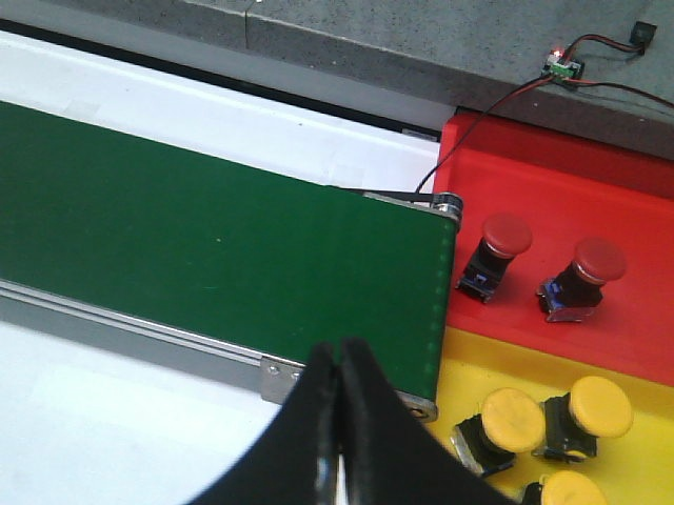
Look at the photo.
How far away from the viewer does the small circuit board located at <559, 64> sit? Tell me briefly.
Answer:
I'd say 18.6 inches.
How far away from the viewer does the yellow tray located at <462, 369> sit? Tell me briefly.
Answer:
I'd say 15.8 inches.
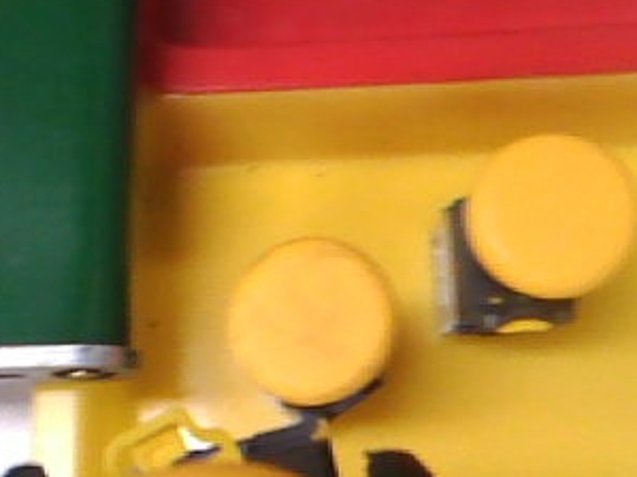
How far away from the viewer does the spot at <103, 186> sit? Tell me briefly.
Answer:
I'd say 9.8 inches.
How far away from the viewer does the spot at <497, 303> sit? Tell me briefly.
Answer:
I'd say 10.7 inches.
